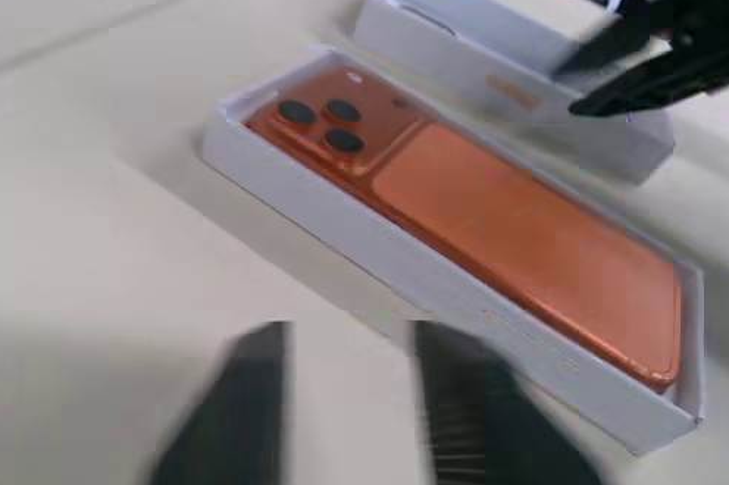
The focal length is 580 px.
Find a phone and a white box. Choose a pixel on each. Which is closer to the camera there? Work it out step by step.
Phone: at (481, 209), depth: about 20.0 cm
White box: at (644, 419), depth: about 17.2 cm
Comparison: 17.2 < 20.0
Answer: white box
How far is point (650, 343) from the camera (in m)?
0.179
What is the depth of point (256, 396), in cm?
7.5
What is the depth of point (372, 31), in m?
0.312
